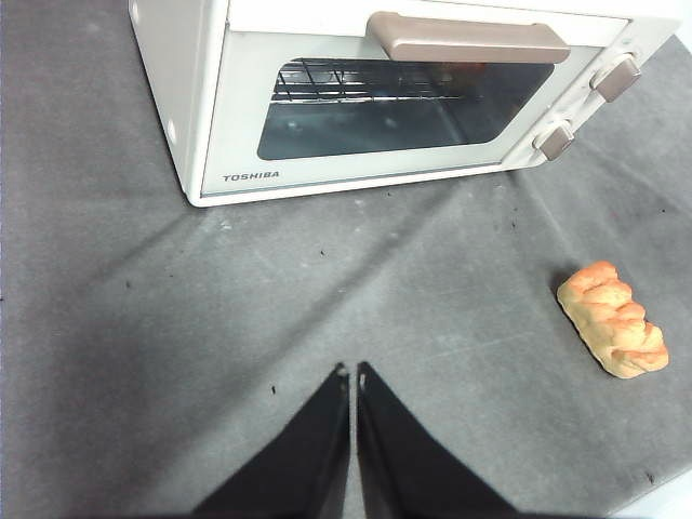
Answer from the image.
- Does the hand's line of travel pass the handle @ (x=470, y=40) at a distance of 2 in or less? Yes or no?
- no
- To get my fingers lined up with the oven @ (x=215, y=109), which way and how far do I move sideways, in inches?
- left 3 in
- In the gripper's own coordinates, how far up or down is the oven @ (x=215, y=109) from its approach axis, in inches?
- up 2 in
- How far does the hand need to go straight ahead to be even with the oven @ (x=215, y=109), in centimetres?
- 17 cm
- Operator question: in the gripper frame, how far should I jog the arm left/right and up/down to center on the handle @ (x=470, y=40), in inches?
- right 3 in, up 4 in
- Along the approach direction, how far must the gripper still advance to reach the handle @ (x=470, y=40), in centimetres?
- 18 cm
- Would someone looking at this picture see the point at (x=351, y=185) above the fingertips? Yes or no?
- yes
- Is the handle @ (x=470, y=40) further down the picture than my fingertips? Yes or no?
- no
